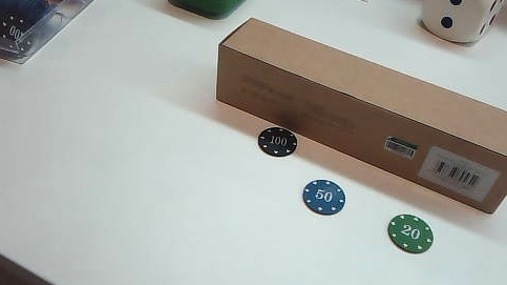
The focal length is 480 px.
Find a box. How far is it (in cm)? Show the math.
Pixel: (441, 139)
Endpoints: (354, 156), (386, 68)
Span in pixels = sqrt((386 - 354)**2 + (156 - 68)**2) = 94 px
Actual span ~ 8.9 cm
Distance from the camera = focal length * actual span / span in pixels = 480 * 8.9 / 94 = 45.4 cm
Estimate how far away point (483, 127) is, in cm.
41.8
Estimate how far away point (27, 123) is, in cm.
44.7
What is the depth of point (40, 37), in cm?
52.1
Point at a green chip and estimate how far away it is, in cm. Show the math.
Pixel: (410, 233)
Endpoints: (394, 217), (427, 250)
Span in pixels = sqrt((427 - 394)**2 + (250 - 217)**2) = 47 px
Actual span ~ 3.8 cm
Distance from the camera = focal length * actual span / span in pixels = 480 * 3.8 / 47 = 38.8 cm
